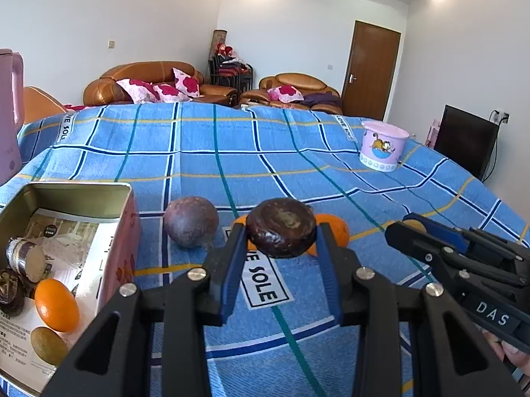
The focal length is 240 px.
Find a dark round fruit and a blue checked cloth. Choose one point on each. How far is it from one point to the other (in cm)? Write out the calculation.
Dark round fruit: pixel (280, 225), depth ≈ 11.6 cm
Blue checked cloth: pixel (286, 353), depth ≈ 11.9 cm
Offset across the image ≈ 9.3 cm
Depth offset = 11.9 − 11.6 = 0.3 cm
Straight-line distance = √(offset across the image² + depth offset²) = √(9.3² + 0.3²) = 9.3 cm
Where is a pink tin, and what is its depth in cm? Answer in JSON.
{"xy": [382, 140], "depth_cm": 42.4}
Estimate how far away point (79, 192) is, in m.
0.170
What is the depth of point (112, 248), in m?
0.119
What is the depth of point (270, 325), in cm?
14.0
